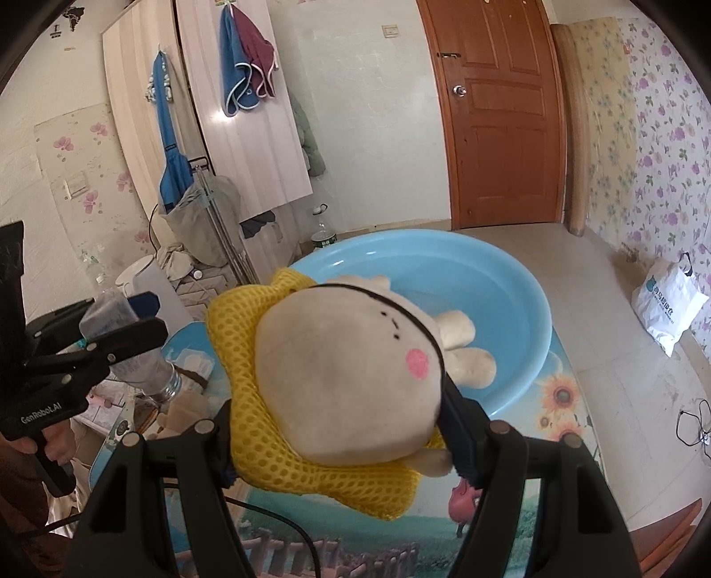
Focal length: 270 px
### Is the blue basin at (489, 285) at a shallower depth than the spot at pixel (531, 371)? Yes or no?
no

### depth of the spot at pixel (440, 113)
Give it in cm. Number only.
118.9

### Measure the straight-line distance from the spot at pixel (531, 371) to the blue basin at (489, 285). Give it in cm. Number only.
13.1

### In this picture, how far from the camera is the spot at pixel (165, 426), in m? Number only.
0.203

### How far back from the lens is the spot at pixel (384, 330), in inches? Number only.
3.5

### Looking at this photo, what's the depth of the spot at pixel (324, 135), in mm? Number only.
1311

